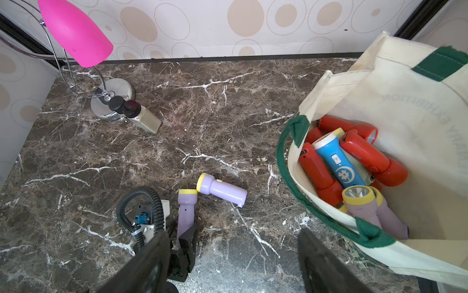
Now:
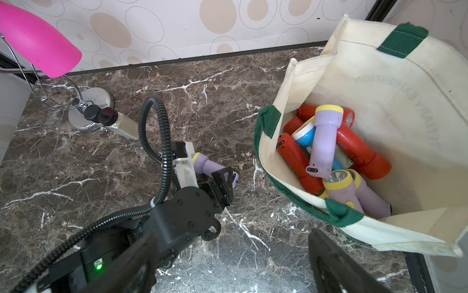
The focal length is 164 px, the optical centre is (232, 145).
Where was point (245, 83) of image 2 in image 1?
[266, 88]
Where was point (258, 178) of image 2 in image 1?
[272, 184]
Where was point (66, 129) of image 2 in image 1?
[87, 116]
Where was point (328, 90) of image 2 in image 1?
[353, 105]
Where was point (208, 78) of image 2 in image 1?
[228, 79]
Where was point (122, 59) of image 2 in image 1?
[146, 52]
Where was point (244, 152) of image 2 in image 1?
[260, 157]
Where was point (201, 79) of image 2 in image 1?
[222, 80]
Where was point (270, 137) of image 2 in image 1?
[298, 146]
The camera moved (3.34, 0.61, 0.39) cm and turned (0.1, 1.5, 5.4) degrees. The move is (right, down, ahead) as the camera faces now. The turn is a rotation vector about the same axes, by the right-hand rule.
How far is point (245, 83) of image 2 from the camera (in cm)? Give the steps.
In image 1: (266, 88)
Lens distortion: small
With the camera's turn undone = (266, 88) rotated by (-0.1, -1.5, -5.4) degrees = (256, 86)
Parallax in x = 256 − 245 = 11 px
Pixels from centre = 256 − 232 = 24 px
Depth = (focal length × move right − pixels from centre × move ahead) / parallax = (164 × 3.34 − 24 × 0.39) / 11 = (547.76 − 9.36) / 11 = 538.4 / 11 = 48.9 cm
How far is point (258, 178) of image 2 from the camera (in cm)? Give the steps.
In image 1: (272, 184)
Lens distortion: small
With the camera's turn undone = (272, 184) rotated by (-0.1, -1.5, -5.4) degrees = (271, 180)
Parallax in x = 271 − 258 = 13 px
Pixels from centre = 271 − 232 = 39 px
Depth = (focal length × move right − pixels from centre × move ahead) / parallax = (164 × 3.34 − 39 × 0.39) / 13 = (547.76 − 15.21) / 13 = 532.55 / 13 = 41.0 cm
